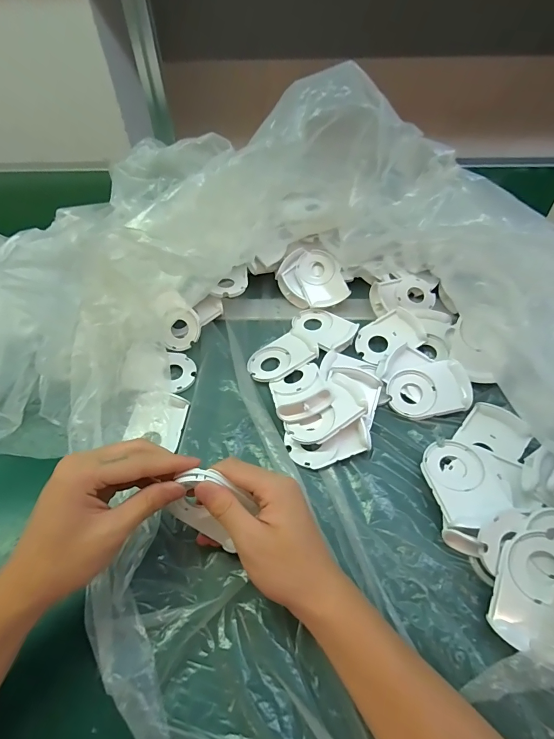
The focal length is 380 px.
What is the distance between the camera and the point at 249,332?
1.576 feet

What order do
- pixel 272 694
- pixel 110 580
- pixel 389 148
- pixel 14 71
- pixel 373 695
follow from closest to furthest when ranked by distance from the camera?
pixel 373 695 → pixel 272 694 → pixel 110 580 → pixel 389 148 → pixel 14 71

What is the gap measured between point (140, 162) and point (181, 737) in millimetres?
583

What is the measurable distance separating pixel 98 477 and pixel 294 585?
0.148 m

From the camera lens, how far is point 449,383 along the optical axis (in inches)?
15.91

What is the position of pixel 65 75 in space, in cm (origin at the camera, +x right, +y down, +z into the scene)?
(-83.7, -116.2, 149.7)

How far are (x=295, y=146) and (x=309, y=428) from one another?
0.975ft

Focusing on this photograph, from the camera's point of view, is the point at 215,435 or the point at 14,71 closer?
the point at 215,435

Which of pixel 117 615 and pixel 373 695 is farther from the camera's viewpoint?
pixel 117 615

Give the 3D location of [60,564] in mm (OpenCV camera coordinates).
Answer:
(-133, 120, 233)

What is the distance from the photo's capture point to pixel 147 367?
0.405 meters

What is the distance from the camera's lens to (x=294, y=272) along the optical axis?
516 millimetres

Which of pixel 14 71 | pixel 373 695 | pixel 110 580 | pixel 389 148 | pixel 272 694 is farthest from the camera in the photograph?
pixel 14 71

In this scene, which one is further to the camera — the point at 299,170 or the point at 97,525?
the point at 299,170

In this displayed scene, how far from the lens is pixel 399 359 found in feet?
1.414

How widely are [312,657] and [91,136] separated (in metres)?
2.021

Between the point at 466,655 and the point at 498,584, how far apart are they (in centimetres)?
5.5

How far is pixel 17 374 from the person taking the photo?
0.437 m

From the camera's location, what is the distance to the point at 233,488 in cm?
28.2

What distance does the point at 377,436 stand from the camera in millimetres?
390

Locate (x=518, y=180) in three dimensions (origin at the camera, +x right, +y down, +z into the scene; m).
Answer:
(0.547, -0.429, 0.858)

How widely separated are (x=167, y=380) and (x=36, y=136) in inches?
67.13

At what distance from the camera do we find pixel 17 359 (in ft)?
1.436
